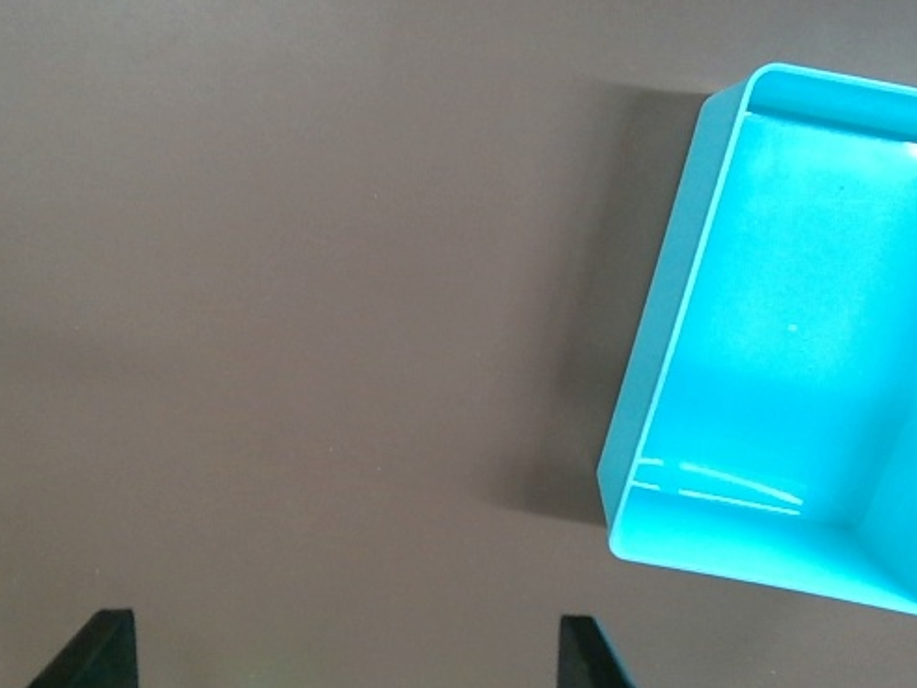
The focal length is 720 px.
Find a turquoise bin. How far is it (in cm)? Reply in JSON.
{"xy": [800, 440], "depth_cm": 56.7}
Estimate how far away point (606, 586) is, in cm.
61.6
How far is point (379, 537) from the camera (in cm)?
61.6
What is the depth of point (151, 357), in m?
0.579
